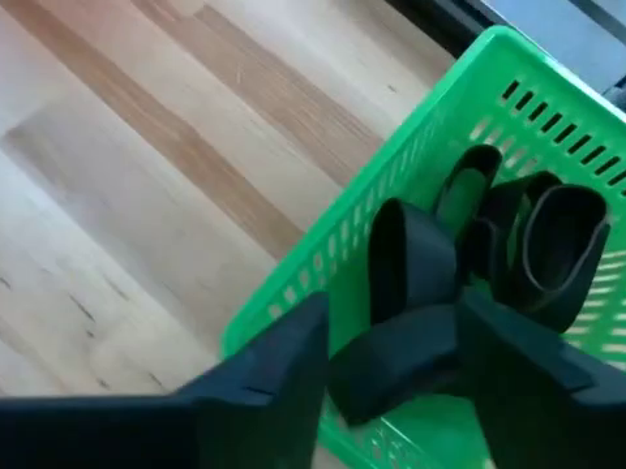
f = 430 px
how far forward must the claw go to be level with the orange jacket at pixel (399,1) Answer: I can't tell, because I don't see any orange jacket.
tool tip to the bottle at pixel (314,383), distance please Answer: The camera can't see the bottle from here.
